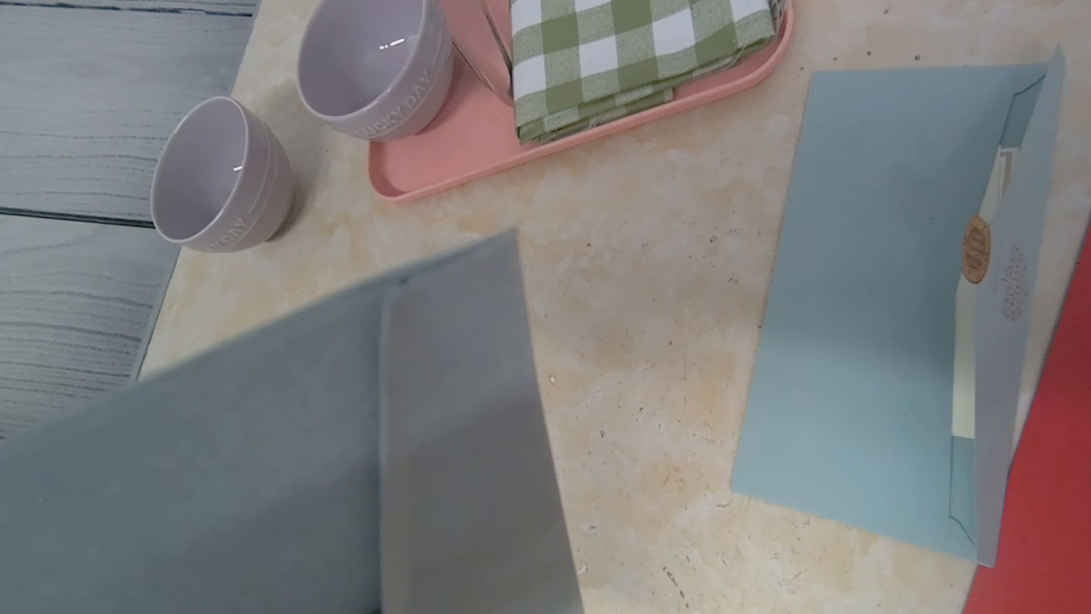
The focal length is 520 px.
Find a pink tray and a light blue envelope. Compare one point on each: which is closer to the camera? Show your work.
Pink tray: pixel (466, 145), depth ≈ 37.4 cm
Light blue envelope: pixel (849, 448), depth ≈ 24.9 cm
Depths: 24.9 < 37.4
Closer: light blue envelope
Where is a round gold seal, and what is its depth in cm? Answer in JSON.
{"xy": [978, 232], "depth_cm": 20.2}
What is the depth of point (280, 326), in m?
0.066
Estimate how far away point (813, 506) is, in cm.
25.0
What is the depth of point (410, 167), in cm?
39.1
